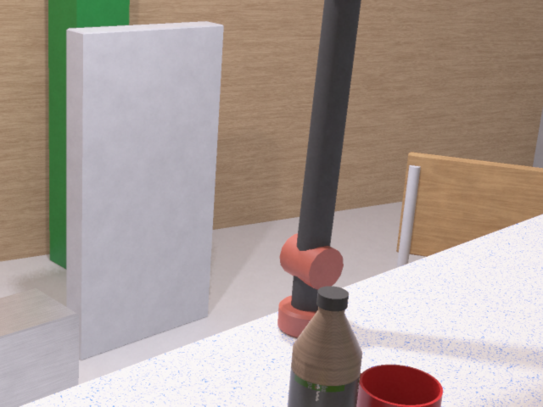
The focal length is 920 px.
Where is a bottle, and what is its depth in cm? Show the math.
Location: (326, 356)
Edge pixels: (292, 344), (362, 351)
Apparent size = sqrt((362 - 292)**2 + (351 - 344)**2) = 70 px
True size ~ 6.7 cm
Distance = focal length * true size / apparent size = 920 * 6.7 / 70 = 88.1 cm
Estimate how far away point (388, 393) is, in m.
1.016
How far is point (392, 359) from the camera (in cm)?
118.7
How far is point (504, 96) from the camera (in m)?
4.881
